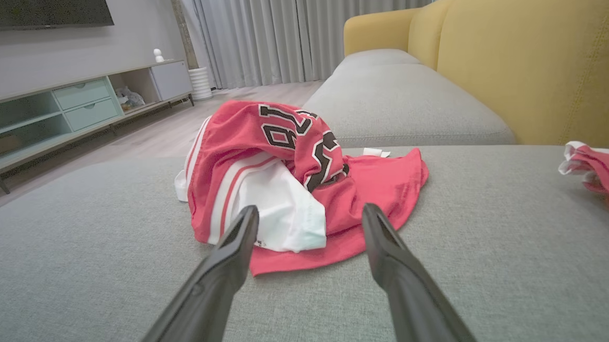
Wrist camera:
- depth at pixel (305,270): 0.202 meters
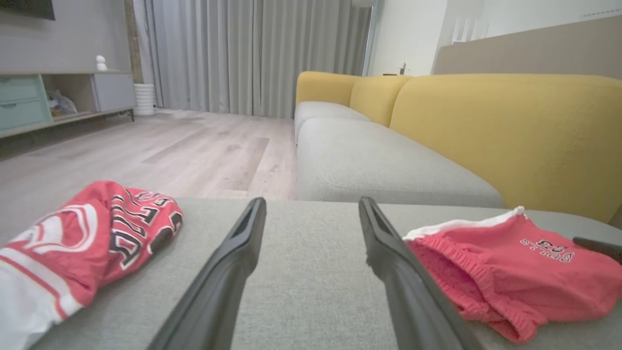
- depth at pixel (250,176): 1.447 meters
